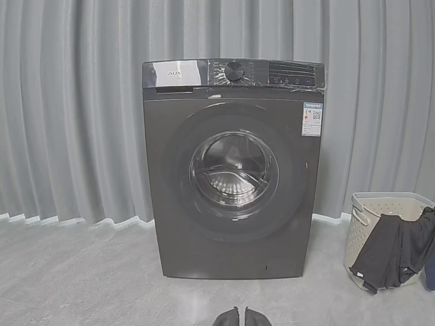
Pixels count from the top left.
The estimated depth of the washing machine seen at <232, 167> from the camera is 80.2 cm.
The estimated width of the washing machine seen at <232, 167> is 58.9 cm.
